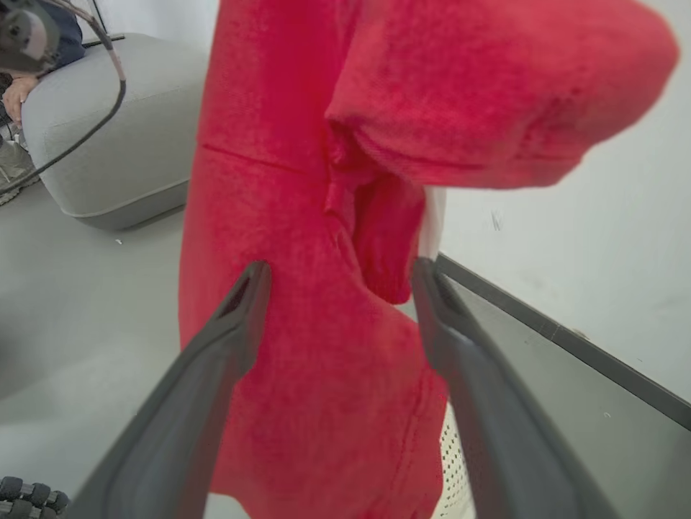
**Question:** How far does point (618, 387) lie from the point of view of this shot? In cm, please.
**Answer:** 58.4 cm or so.

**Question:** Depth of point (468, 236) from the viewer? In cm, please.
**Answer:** Point (468, 236) sits about 72.8 cm away.

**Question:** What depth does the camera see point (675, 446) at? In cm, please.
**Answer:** Roughly 53.7 cm from the viewpoint.

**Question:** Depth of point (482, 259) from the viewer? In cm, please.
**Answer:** About 72.2 cm.

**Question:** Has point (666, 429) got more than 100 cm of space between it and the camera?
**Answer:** no

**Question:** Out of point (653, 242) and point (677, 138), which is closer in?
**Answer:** Point (677, 138) is the nearer one.

